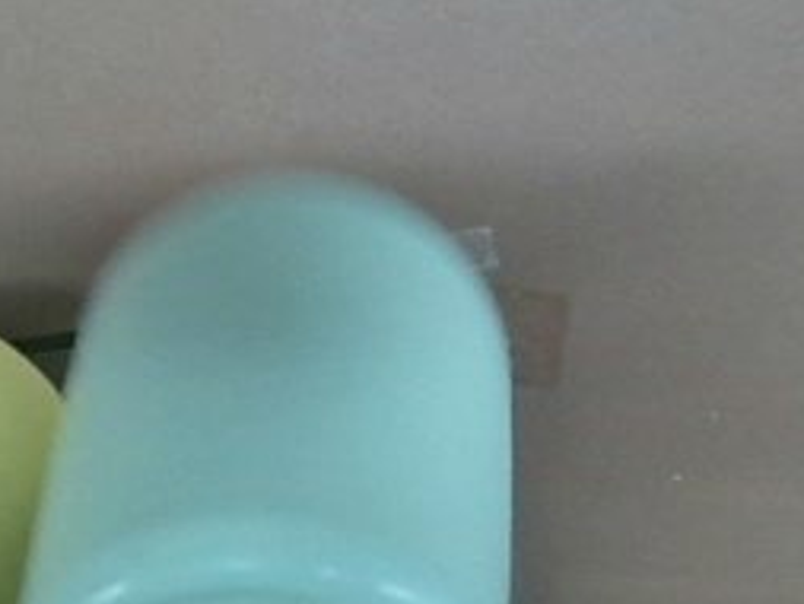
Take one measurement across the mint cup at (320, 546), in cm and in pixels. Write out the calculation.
Real span ≈ 5.8 cm
Opposite edges: (37, 531), (510, 557)
Apparent span = √((510 - 37)² + (557 - 531)²) = 474 px
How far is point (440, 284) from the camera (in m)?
0.187
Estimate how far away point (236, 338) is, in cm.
16.4
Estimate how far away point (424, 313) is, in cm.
17.8
